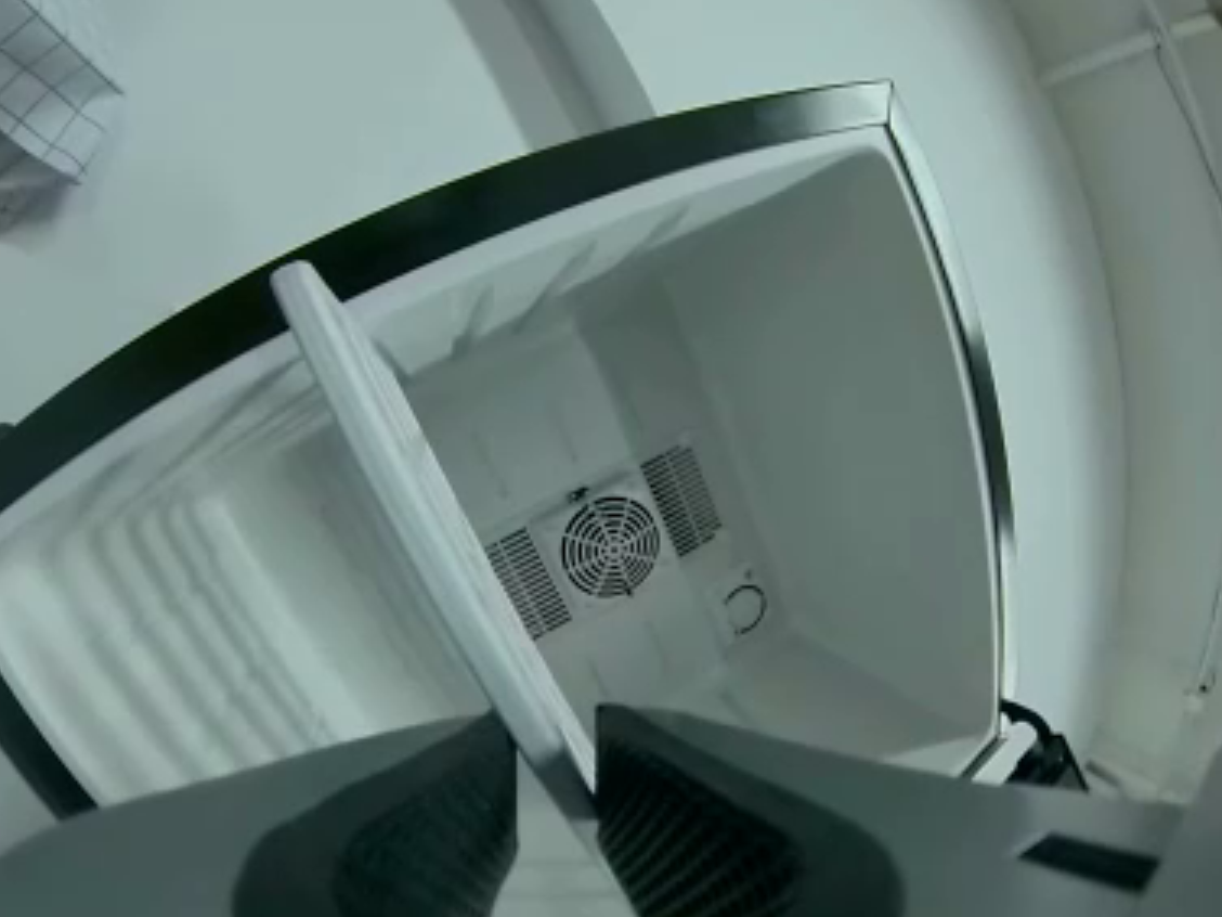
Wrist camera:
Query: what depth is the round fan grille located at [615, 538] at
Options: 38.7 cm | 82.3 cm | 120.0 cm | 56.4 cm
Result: 38.7 cm
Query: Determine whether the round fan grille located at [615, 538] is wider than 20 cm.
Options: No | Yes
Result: No
